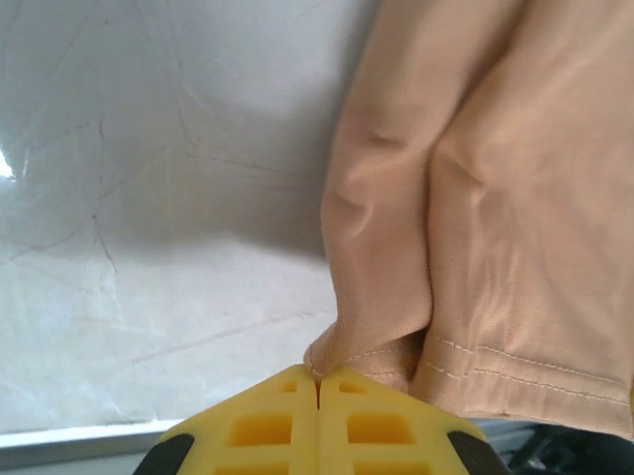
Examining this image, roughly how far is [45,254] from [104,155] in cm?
2.8

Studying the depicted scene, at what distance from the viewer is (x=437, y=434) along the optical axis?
2.45 inches

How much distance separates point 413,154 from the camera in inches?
4.48

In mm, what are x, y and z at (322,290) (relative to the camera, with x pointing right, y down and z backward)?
(2, 18, -138)

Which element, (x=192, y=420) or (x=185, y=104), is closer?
(x=192, y=420)

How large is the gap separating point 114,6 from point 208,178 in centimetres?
4.0

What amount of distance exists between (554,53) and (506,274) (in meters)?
0.075

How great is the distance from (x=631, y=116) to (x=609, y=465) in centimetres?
32.9

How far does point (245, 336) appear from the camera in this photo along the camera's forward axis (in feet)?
0.442

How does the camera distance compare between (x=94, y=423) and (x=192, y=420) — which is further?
(x=94, y=423)

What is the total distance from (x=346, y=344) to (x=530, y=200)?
0.094 meters

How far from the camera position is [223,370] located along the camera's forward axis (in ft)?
0.457

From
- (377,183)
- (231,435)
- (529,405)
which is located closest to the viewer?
(231,435)

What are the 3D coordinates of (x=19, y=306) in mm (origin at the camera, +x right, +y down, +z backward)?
(-73, 17, -98)

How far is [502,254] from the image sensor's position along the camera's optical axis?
0.146 m

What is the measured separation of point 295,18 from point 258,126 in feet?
0.083

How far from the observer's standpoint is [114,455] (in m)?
0.140

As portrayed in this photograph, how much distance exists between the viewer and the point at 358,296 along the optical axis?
103 millimetres

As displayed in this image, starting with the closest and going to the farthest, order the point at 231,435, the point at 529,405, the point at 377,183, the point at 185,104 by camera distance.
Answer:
the point at 231,435, the point at 185,104, the point at 377,183, the point at 529,405

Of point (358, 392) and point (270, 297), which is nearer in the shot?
point (358, 392)

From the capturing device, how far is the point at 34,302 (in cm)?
9.9

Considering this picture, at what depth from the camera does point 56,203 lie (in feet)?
0.292

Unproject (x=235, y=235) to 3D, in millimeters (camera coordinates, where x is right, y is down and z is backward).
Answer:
(-22, -1, -112)
